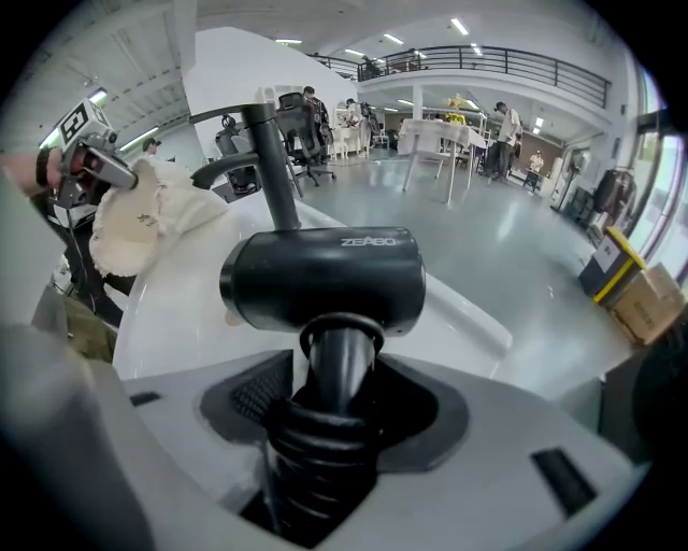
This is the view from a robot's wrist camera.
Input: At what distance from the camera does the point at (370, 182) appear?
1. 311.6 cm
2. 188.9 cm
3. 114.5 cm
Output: 2. 188.9 cm
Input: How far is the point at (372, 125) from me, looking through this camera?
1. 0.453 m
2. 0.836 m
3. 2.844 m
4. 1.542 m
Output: 3. 2.844 m
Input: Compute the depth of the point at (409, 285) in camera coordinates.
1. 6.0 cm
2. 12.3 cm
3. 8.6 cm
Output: 3. 8.6 cm
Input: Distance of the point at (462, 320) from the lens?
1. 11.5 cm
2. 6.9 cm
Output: 1. 11.5 cm
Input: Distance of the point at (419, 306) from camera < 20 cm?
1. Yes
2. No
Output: 1. Yes
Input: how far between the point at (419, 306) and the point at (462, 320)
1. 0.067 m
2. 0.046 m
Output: 1. 0.067 m
